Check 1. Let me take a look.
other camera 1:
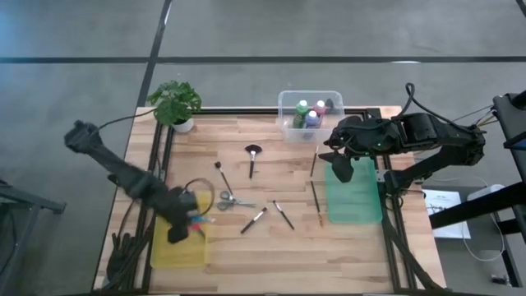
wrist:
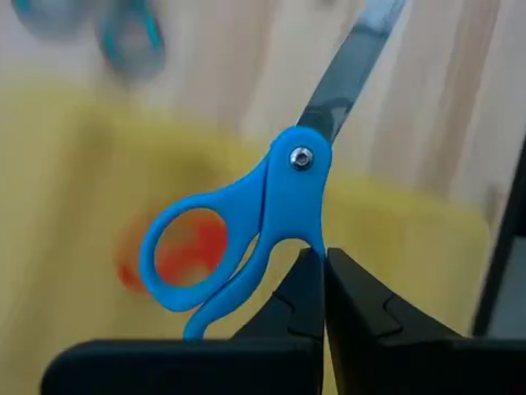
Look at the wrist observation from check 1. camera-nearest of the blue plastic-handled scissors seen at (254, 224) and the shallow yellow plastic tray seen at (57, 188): the blue plastic-handled scissors
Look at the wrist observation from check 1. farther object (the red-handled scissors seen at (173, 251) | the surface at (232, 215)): the red-handled scissors seen at (173, 251)
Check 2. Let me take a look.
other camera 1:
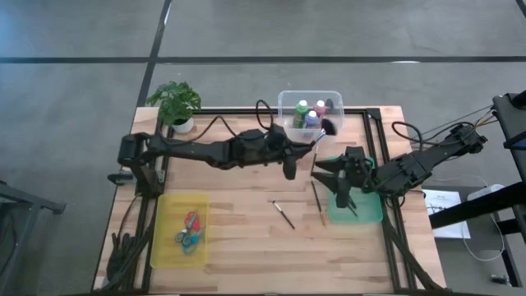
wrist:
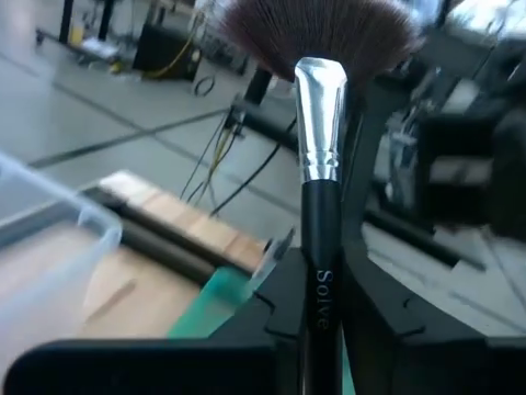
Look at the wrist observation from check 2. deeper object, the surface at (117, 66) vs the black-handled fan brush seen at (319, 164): the surface at (117, 66)
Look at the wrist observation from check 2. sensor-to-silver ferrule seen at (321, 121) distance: 9.8 cm
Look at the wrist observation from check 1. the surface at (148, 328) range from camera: 21.7 cm
